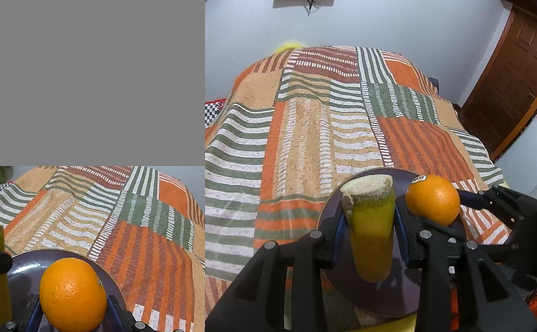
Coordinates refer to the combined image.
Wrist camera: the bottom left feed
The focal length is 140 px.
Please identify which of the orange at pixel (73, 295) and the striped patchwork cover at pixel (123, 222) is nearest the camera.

The orange.

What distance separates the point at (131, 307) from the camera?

~15.9 cm.

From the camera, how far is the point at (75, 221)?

~26.0 cm.

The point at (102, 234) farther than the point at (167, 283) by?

~5.5 cm.

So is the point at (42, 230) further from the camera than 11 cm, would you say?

Yes.

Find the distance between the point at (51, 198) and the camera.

~28.7 cm.

